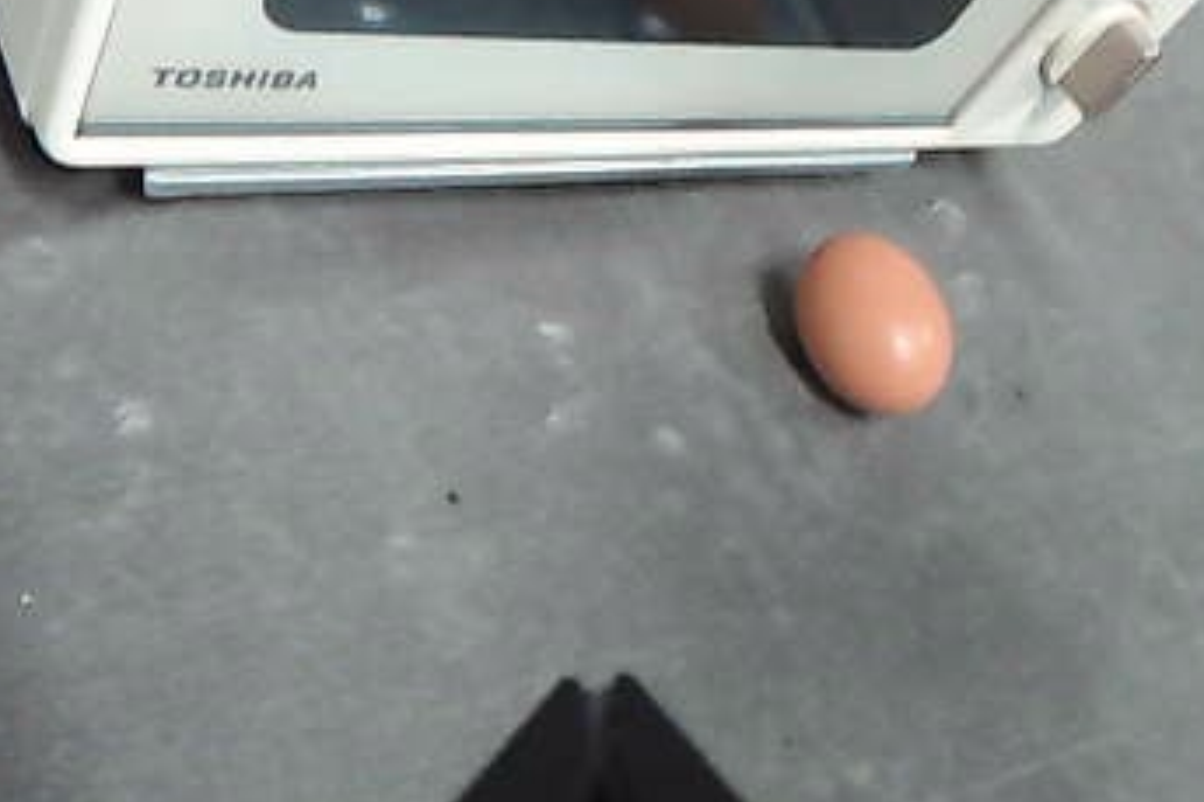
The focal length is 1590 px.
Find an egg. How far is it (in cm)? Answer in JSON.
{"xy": [873, 320], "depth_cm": 47.1}
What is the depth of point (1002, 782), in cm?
42.8
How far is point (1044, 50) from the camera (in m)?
0.522
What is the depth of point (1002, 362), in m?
0.538
